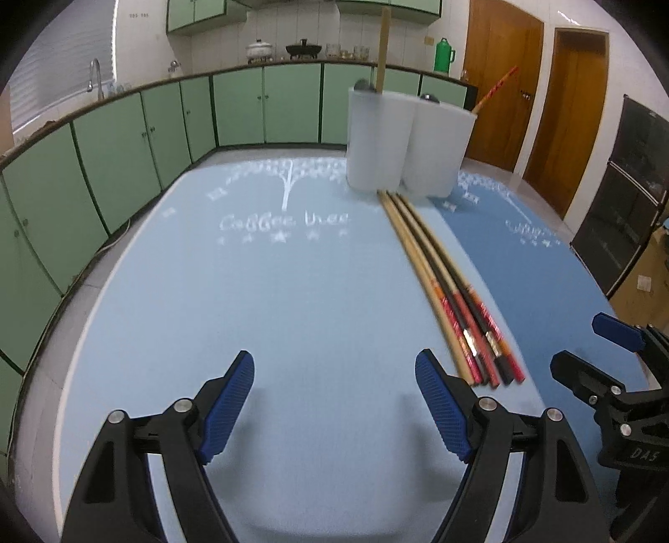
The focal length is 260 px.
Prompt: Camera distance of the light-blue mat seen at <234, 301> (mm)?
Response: 172

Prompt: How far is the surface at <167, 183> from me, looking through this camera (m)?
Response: 1.319

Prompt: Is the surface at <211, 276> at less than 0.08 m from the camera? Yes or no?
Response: no

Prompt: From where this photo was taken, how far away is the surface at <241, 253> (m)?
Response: 0.206

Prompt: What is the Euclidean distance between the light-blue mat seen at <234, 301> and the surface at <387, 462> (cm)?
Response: 14.2

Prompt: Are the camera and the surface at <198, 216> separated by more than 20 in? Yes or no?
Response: no

